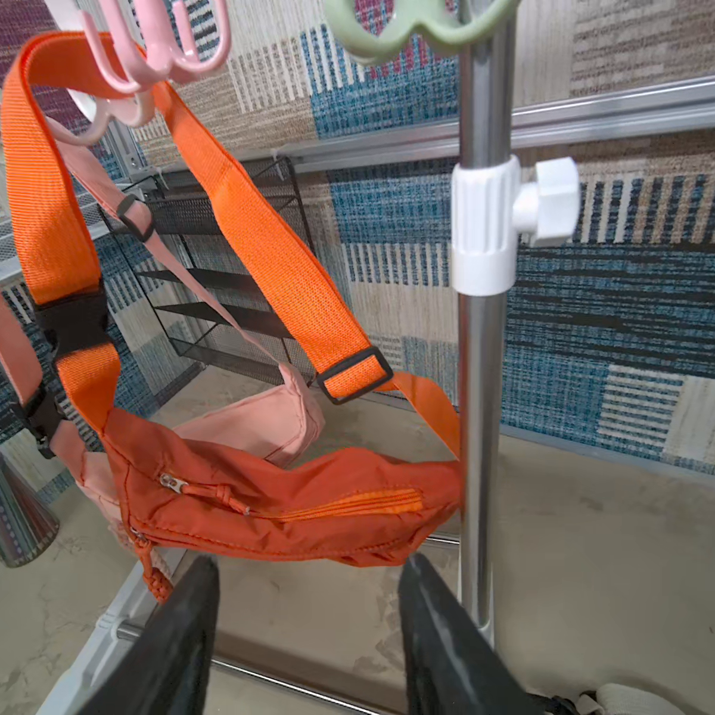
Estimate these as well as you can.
The orange bag at column 289, row 507 is the goal; which way does the pink hook at column 154, row 34 move relative to the camera: farther or closer?
a. farther b. closer
a
With the pink hook at column 154, row 34 as the fixed target, is the orange bag at column 289, row 507 moved down or up in the image?
a. up b. down
a
Locate the pink hook at column 154, row 34 first; is the orange bag at column 289, row 507 on its left or right side in the image?
a. left b. right
b
